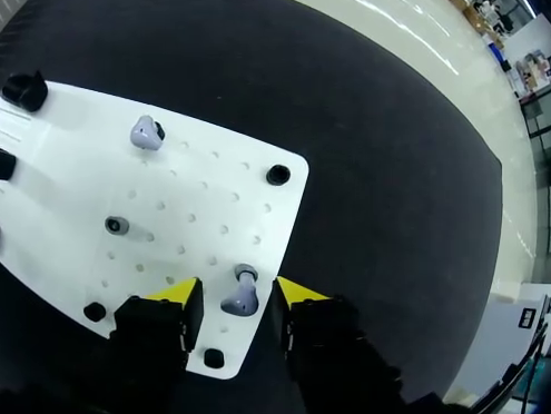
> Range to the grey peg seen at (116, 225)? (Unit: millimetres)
111
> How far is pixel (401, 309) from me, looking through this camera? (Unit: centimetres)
17.5
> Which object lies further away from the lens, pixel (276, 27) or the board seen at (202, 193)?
pixel (276, 27)
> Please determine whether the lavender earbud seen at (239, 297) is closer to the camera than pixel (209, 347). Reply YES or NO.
YES.
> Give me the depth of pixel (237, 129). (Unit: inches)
5.8
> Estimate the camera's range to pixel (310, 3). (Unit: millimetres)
184
